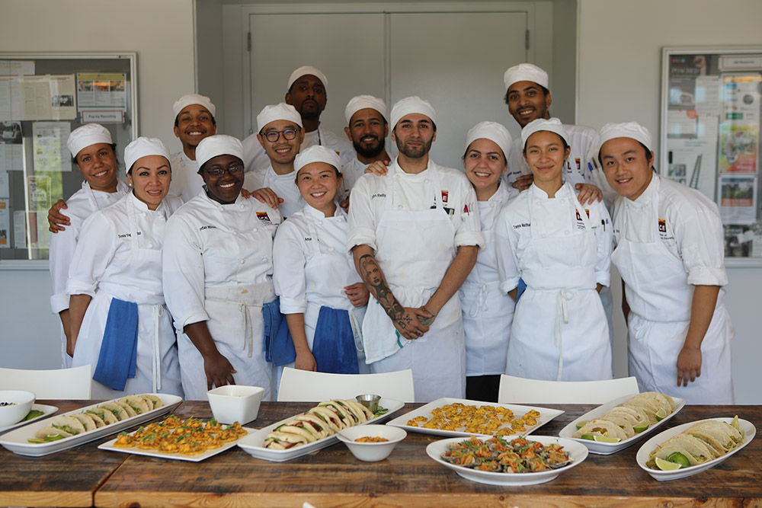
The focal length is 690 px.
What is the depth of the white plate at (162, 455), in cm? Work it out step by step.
Edges: (99, 445), (257, 431)
True size ≈ 39.2 cm
Apparent size = √((257 - 99)² + (445 - 431)²) = 159 px
Distance from the camera = focal length · true size / apparent size = 690 · 39.2 / 159 = 170.1 cm
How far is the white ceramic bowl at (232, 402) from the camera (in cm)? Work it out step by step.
Edges: (207, 395), (263, 395)
True size ≈ 15.8 cm
Apparent size = 263 - 207 = 56 px
Distance from the camera = focal length · true size / apparent size = 690 · 15.8 / 56 = 194.7 cm
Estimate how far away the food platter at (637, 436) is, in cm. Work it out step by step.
Edges: (559, 435), (685, 402)
True size ≈ 34.4 cm
Apparent size = √((685 - 559)² + (435 - 402)²) = 130 px
Distance from the camera = focal length · true size / apparent size = 690 · 34.4 / 130 = 182.6 cm
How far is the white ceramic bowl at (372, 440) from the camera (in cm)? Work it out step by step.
Edges: (336, 435), (406, 435)
True size ≈ 17.1 cm
Apparent size = 406 - 336 = 70 px
Distance from the camera = focal length · true size / apparent size = 690 · 17.1 / 70 = 168.6 cm
